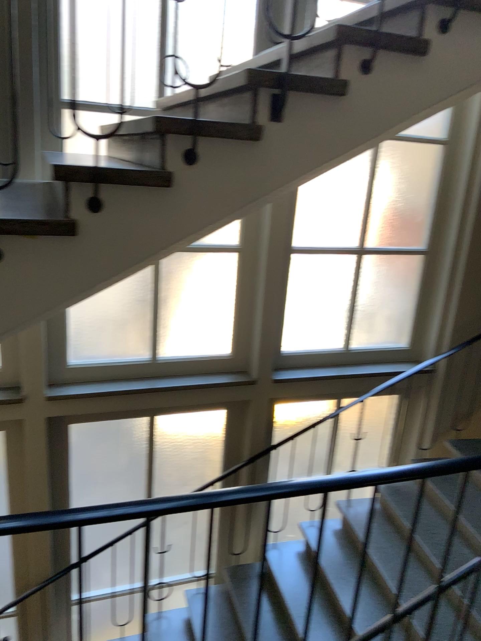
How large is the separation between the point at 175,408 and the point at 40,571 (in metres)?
1.60

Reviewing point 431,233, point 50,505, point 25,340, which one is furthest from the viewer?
point 431,233

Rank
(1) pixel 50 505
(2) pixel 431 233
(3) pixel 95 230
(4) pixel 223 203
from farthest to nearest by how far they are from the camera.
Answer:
(2) pixel 431 233
(1) pixel 50 505
(4) pixel 223 203
(3) pixel 95 230

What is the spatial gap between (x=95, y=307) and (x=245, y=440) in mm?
1583

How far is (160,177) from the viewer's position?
5.50ft

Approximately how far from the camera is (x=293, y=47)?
5.46 feet

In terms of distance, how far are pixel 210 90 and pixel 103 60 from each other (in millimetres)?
1534

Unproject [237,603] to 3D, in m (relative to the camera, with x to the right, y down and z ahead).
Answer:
(-0.01, 2.21, 4.05)

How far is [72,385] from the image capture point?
381cm

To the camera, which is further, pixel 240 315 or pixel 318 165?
pixel 240 315

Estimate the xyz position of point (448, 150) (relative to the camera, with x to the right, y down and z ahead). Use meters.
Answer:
(1.66, -1.30, 4.24)

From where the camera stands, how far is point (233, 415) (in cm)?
423

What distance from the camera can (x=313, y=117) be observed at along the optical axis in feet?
5.85

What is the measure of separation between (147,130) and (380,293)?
2756 mm

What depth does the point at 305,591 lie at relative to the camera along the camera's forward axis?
12.7 ft

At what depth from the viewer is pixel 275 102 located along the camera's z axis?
5.68ft

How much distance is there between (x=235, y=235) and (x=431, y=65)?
2.22m

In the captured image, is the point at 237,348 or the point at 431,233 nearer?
the point at 237,348

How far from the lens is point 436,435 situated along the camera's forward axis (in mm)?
4797

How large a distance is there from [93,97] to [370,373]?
2963 mm

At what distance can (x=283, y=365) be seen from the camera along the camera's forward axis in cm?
425

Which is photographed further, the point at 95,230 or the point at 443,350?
the point at 443,350

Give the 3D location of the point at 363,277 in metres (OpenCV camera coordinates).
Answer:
(1.00, -0.29, 4.31)
